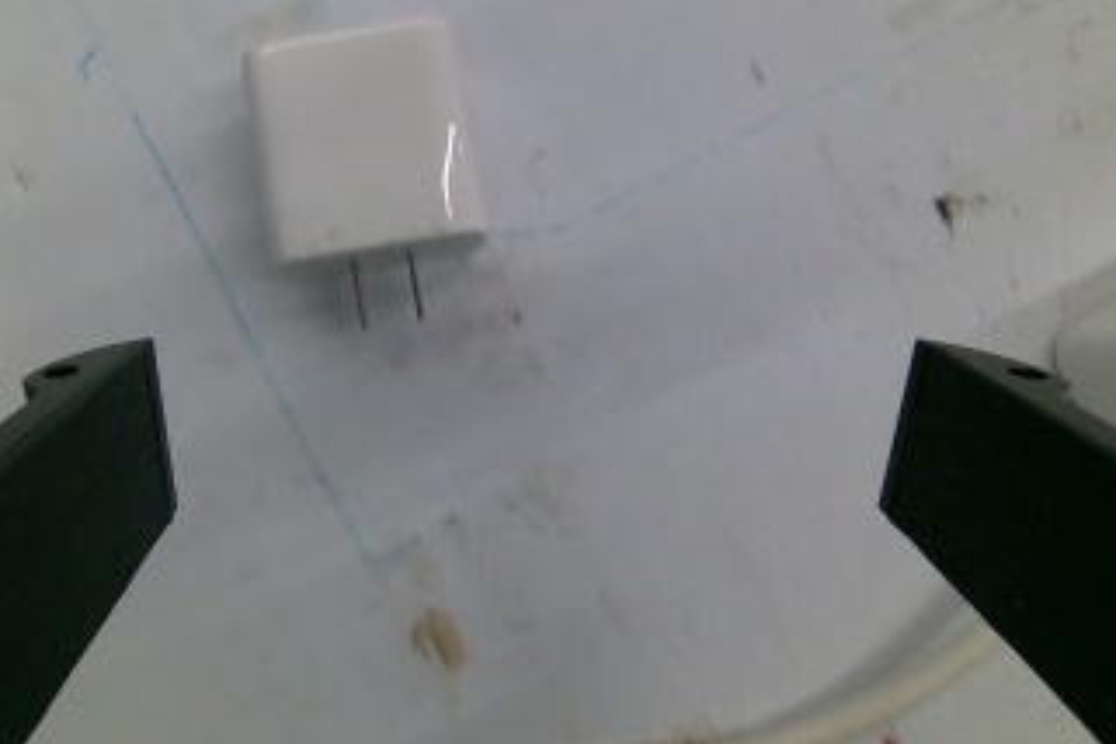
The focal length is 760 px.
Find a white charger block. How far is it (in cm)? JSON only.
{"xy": [352, 88], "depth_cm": 15.9}
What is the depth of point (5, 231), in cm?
18.3
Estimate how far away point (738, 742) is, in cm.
17.9
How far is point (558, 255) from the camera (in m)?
0.186
